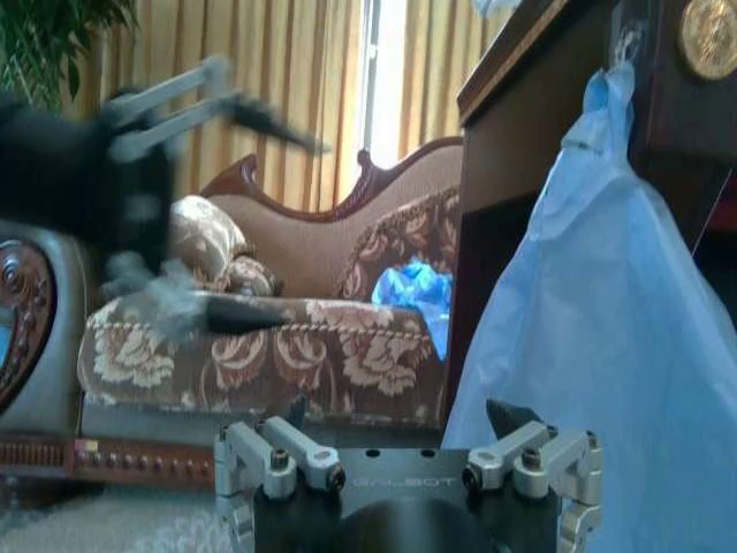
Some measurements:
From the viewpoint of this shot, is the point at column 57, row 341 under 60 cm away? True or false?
false
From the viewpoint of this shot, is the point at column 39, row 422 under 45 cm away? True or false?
false
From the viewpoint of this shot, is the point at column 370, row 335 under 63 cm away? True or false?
false
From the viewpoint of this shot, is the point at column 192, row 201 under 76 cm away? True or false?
false
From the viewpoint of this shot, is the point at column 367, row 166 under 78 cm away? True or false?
false
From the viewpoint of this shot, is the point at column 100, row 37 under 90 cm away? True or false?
false
